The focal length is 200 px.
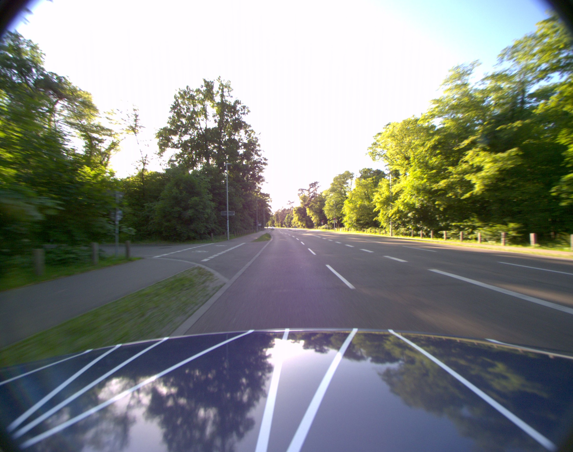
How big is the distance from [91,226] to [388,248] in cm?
1426

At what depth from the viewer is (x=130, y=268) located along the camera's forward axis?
791 cm

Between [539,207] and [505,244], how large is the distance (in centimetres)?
297

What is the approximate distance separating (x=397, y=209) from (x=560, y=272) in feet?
67.4

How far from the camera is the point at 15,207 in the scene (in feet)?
16.0

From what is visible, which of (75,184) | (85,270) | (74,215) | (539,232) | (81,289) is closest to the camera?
(81,289)

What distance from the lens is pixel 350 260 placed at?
8.60 meters

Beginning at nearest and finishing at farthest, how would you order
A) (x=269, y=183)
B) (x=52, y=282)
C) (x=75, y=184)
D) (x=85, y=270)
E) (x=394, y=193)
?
(x=52, y=282) → (x=85, y=270) → (x=75, y=184) → (x=394, y=193) → (x=269, y=183)

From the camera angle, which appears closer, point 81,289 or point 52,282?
point 81,289

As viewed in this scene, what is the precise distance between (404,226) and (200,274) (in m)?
25.2

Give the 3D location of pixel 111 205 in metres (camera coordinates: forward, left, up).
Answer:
(8.47, 7.40, 0.96)

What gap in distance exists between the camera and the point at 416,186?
19084mm

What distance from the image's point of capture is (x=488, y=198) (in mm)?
17643

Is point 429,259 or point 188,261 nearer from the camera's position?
point 429,259

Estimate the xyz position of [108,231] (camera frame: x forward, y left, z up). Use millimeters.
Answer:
(8323, 7414, -126)

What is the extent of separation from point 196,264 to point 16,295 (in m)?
4.68

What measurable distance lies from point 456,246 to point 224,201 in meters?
22.9

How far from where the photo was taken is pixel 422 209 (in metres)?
21.9

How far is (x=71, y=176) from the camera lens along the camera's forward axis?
872 centimetres

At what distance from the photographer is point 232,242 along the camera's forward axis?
19.8 m

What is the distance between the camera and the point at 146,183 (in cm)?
2250

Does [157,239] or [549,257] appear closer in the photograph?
[549,257]

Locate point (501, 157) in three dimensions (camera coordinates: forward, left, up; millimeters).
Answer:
(12476, -13280, 4371)
